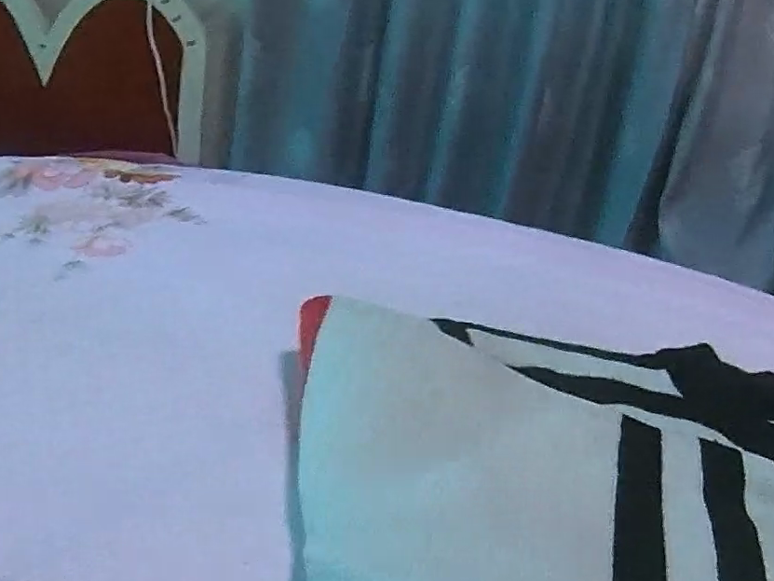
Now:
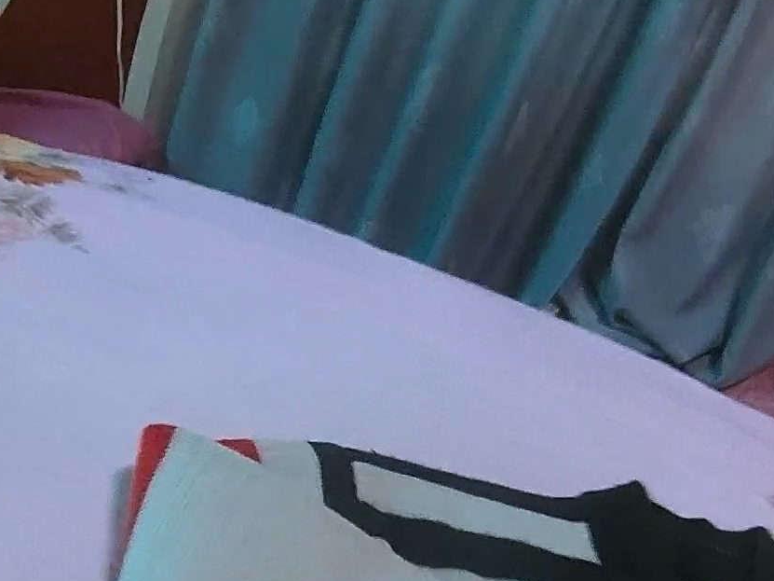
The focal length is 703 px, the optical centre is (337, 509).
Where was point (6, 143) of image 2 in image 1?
[109, 162]
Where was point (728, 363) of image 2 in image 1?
out of view
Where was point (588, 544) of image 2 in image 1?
[670, 384]
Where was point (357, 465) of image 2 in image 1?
[470, 331]
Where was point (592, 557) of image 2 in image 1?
[676, 392]
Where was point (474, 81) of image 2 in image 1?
[502, 78]
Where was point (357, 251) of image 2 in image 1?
[429, 211]
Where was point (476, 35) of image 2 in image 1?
[495, 35]
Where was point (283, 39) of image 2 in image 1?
[317, 68]
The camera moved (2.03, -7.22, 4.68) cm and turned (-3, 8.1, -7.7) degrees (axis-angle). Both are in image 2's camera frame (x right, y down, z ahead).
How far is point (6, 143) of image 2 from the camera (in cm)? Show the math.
Same point in image 1: (109, 162)
Lens distortion: too large to triangulate
Depth by eye ≈ 38.0 cm
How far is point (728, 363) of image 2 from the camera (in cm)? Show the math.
Same point in image 1: out of view, so can't triangulate
Depth by eye ≈ 137.8 cm
